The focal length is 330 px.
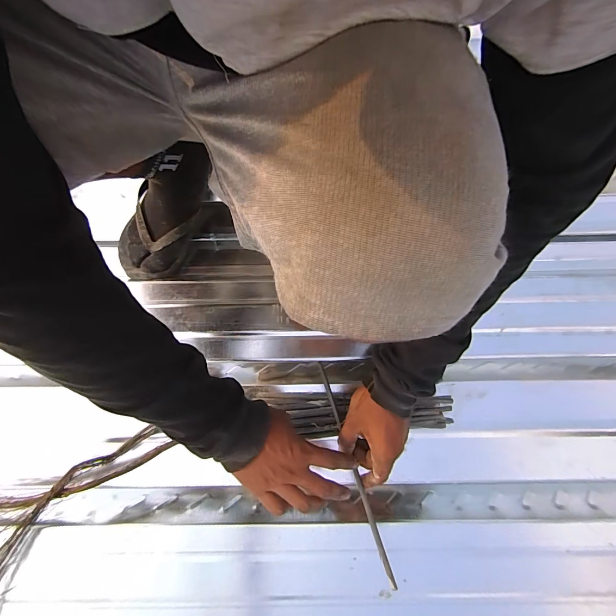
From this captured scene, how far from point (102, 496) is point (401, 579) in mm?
422

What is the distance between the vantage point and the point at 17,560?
17.03 inches

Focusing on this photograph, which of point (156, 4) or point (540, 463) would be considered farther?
point (540, 463)

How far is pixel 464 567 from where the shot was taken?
41.7 cm

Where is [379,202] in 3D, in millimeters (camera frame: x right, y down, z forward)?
(31, -45, 139)

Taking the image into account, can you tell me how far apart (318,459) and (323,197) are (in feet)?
1.054

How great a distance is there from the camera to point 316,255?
0.154m

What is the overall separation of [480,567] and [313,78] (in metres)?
0.560

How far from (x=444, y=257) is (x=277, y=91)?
148 millimetres

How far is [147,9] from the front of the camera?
198 millimetres

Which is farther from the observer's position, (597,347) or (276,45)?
(597,347)

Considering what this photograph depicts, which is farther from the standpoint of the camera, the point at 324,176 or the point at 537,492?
the point at 537,492

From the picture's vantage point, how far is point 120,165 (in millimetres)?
301

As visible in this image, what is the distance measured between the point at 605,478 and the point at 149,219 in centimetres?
78.3

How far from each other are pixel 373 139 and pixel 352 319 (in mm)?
82

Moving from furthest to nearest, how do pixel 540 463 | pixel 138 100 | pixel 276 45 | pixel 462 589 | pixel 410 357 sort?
pixel 540 463 → pixel 462 589 → pixel 410 357 → pixel 138 100 → pixel 276 45

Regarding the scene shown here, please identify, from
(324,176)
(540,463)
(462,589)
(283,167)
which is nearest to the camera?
(324,176)

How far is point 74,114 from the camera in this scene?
0.260 m

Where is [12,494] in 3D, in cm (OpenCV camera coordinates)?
(-40.2, 25.3, 44.3)

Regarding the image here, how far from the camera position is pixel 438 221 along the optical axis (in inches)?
5.49

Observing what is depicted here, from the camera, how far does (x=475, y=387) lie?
19.50 inches

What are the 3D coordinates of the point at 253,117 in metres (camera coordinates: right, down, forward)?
(-0.034, -0.120, 0.205)

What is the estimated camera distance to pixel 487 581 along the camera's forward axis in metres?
0.412
